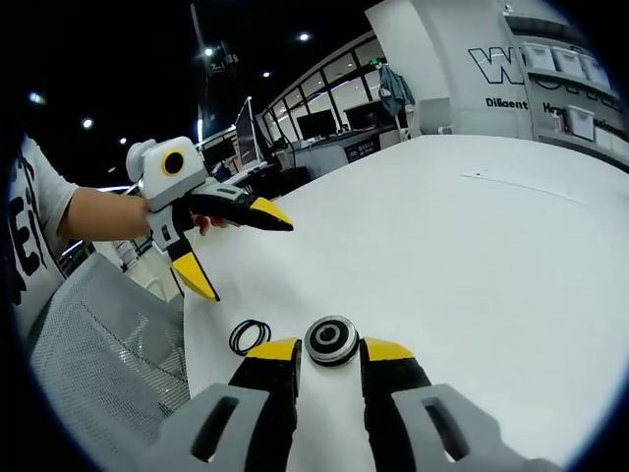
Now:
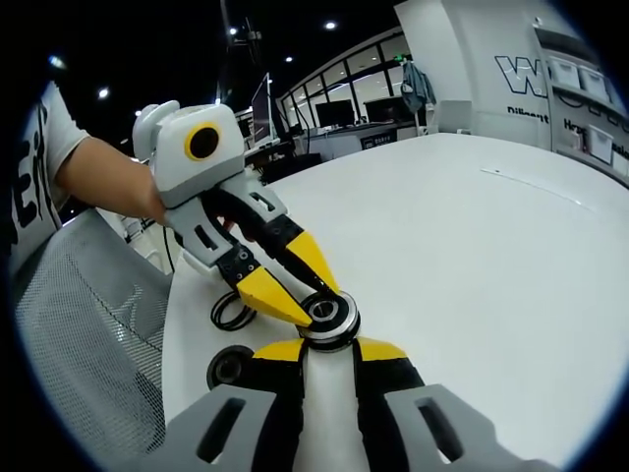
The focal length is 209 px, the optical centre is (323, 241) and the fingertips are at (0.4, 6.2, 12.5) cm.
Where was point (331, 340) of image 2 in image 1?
[336, 359]
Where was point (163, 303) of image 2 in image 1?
[177, 333]
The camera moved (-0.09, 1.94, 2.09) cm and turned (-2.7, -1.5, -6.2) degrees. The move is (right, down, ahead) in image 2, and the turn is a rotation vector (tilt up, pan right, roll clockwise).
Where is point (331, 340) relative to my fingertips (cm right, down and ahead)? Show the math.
Same point in image 1: (336, 359)
Lens distortion: too large to triangulate
Depth by eye: about 11.6 cm
Right of the camera: about 0.5 cm
Down from the camera: about 6.0 cm
From the fingertips = (right, down, depth) - fingertips = (0.5, 6.0, 11.6) - (0.4, 6.2, 12.5) = (0.1, -0.2, -0.9) cm
Is that point where the fingertips would close? yes
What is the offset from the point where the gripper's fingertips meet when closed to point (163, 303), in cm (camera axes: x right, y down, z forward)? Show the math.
Same point in image 1: (177, 333)
Lens distortion: too large to triangulate
Depth by eye: about 21.9 cm
Right of the camera: about -22.5 cm
Down from the camera: about 8.7 cm
From the fingertips = (right, down, depth) - fingertips = (-22.5, 8.7, 21.9) - (0.4, 6.2, 12.5) = (-22.9, 2.5, 9.4) cm
Is that point where the fingertips would close? no
